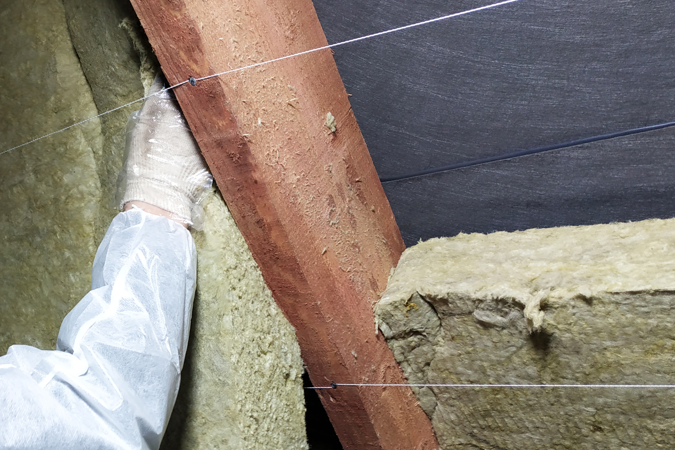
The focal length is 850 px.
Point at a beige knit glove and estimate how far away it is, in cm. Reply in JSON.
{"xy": [164, 159], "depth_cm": 101.5}
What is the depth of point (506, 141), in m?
1.107
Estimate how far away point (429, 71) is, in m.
1.113
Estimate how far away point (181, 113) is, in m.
1.007
